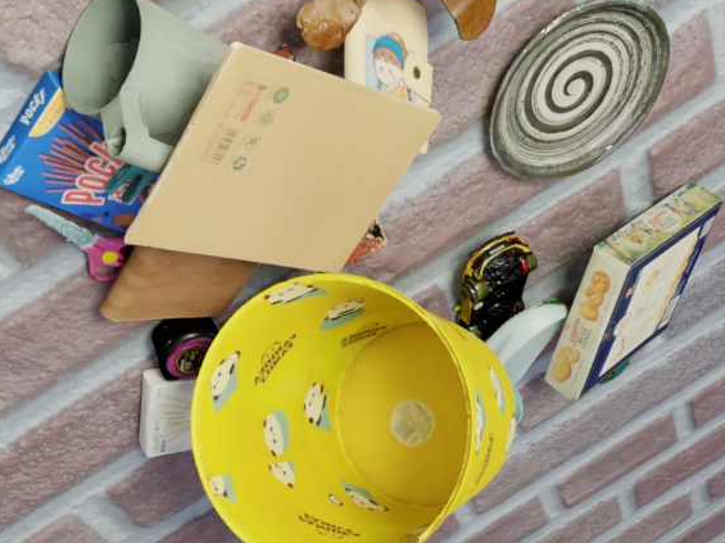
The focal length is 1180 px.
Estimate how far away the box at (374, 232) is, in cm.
88.8
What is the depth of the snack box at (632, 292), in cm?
119.6
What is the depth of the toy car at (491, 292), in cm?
113.6
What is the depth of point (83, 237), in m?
0.87
